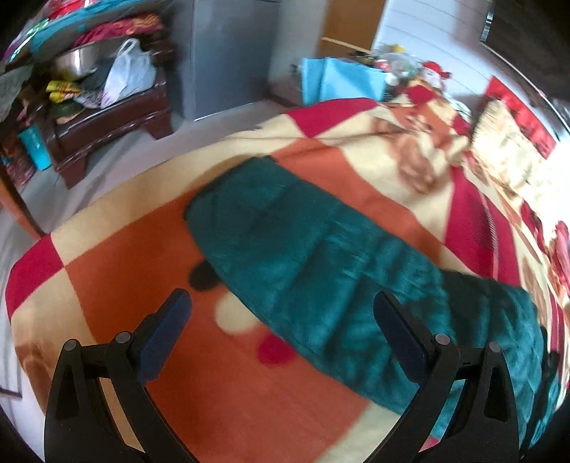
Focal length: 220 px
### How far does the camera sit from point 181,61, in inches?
Close to 28.8 in.

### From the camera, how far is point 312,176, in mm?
Approximately 233 mm.

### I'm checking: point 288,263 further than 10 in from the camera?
No

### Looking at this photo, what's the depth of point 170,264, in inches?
It's about 6.1 in away.

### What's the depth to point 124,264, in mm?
145 mm.

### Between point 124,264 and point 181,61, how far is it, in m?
Around 1.092 m, point to point.

